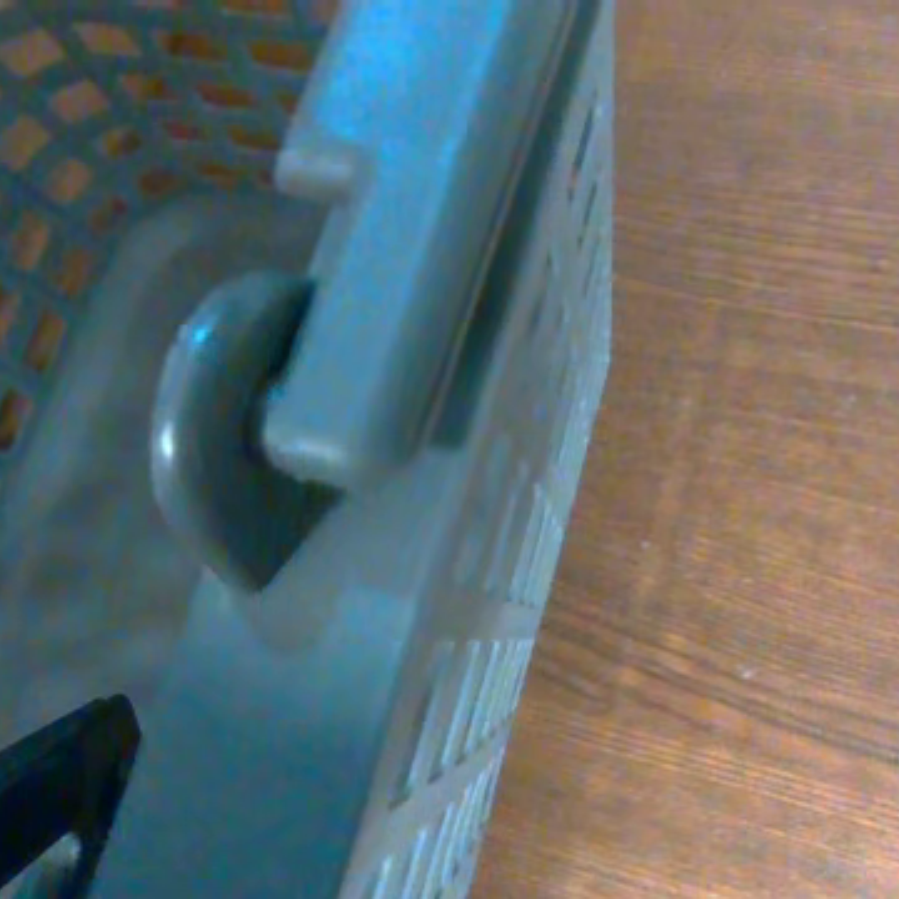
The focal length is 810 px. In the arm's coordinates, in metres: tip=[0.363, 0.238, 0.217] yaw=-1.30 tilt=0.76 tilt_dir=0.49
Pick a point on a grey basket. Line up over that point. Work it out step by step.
Grey basket: pixel (61, 310)
Where the gripper would land: (669, 701)
Offset right in the picture: about -0.249 m
Offset up in the picture: about 0.158 m
Picture right, in the arm's axes = (cos(yaw), sin(yaw)) = (cos(-1.30), sin(-1.30)) = (0.267, -0.964)
Picture up, in the arm's axes = (-sin(yaw), cos(yaw)) = (0.964, 0.267)
Move = offset right * picture right + offset up * picture up = -0.249 * (0.267, -0.964) + 0.158 * (0.964, 0.267) = (0.086, 0.282) m
New position = tip + move = (0.363, 0.238) + (0.086, 0.282) = (0.449, 0.520) m
Length of the move = sqrt(0.086^2 + 0.282^2) = 0.295 m
Lined up before the move (within 0.02 m)? 0.295 >= 0.02, so no
